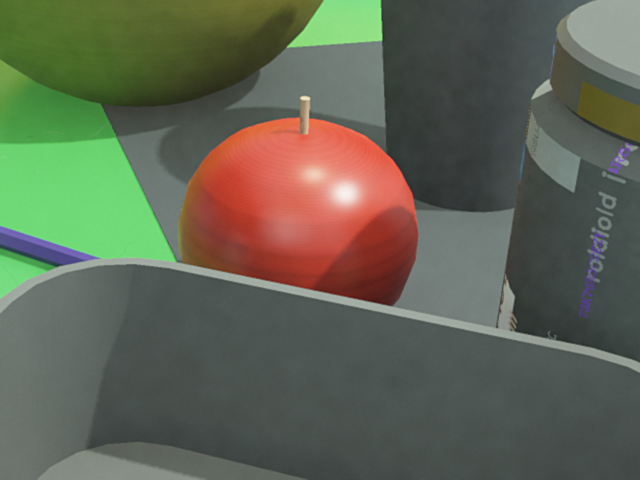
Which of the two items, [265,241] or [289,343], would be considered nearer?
[289,343]

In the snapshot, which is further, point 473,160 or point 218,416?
point 473,160

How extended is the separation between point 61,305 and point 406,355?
79mm

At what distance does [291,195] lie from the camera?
0.298 m

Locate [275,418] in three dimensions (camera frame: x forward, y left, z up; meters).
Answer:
(0.275, 0.011, -0.043)

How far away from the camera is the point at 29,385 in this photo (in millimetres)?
263

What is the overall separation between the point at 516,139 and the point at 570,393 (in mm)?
167

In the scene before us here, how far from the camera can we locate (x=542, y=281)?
0.869 ft

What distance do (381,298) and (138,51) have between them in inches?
6.59

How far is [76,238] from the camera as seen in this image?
38.5cm

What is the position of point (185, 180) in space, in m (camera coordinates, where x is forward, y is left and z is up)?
(0.425, 0.050, 0.022)

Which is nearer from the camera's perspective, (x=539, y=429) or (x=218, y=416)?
(x=539, y=429)

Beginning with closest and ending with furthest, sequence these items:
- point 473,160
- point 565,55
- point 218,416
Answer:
point 565,55 → point 218,416 → point 473,160

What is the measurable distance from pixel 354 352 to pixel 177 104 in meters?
0.252

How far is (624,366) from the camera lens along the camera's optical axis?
0.239 metres

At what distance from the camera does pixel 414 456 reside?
268 millimetres

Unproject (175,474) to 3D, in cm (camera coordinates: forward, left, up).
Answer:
(28.0, 3.5, -5.7)

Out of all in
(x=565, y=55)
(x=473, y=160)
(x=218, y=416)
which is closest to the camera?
(x=565, y=55)

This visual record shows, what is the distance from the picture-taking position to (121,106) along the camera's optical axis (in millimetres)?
482

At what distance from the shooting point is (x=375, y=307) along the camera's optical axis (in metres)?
0.254

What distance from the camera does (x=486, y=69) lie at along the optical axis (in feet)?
1.252

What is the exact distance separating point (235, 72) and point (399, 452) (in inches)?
9.18

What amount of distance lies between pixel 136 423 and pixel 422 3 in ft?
0.568
